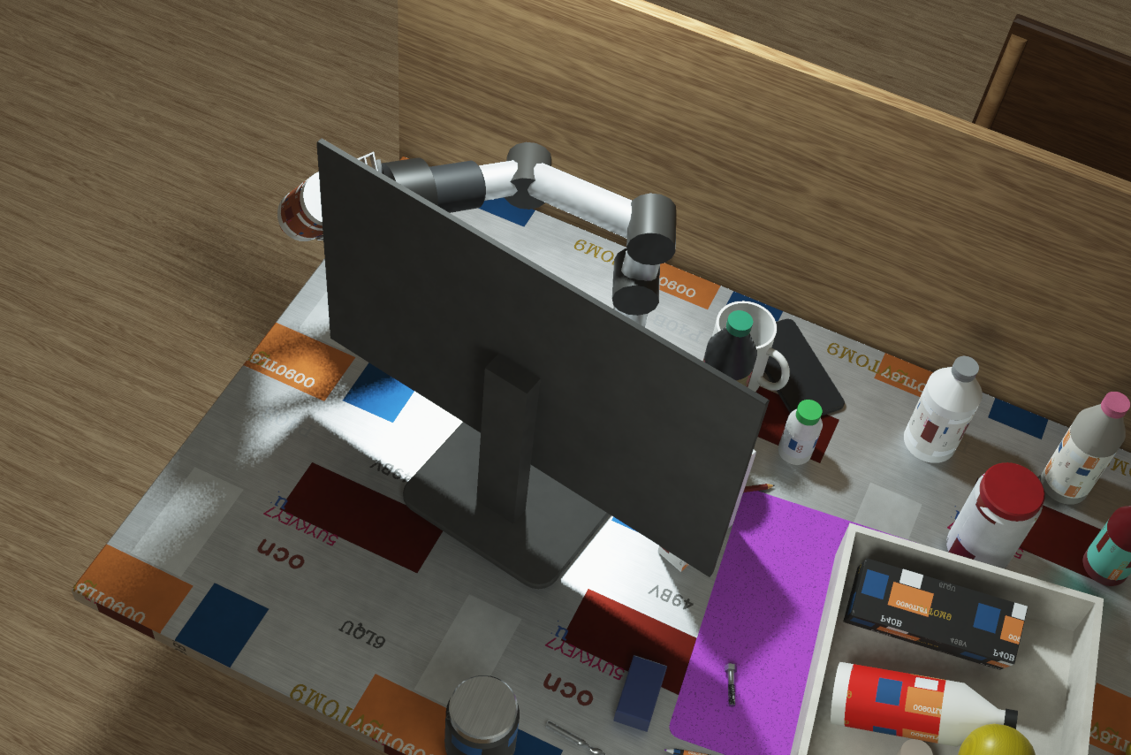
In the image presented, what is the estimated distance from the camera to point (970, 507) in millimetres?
1797

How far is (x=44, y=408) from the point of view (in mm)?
2989

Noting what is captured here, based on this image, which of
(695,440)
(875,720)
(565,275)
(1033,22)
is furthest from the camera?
(1033,22)

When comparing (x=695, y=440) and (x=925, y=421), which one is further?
(x=925, y=421)

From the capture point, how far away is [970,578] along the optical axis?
1.803 m

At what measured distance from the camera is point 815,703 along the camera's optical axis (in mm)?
1665

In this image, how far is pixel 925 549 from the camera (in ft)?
5.873

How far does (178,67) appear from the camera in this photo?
356.5 cm

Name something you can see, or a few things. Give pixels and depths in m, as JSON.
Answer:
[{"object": "jar", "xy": [482, 718], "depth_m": 1.598}]

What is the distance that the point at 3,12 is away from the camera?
3626 mm

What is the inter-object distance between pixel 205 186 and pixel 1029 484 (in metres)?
2.131

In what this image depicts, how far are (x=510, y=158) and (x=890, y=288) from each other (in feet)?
1.690

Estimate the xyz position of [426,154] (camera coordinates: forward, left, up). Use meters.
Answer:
(2.184, 0.197, 0.317)

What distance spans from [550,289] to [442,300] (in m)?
0.176

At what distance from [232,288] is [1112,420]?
1.937 m

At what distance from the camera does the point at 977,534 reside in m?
1.799

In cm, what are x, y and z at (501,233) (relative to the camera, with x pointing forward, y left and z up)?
(212.4, 8.8, 19.8)

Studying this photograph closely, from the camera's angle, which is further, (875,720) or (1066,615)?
(1066,615)
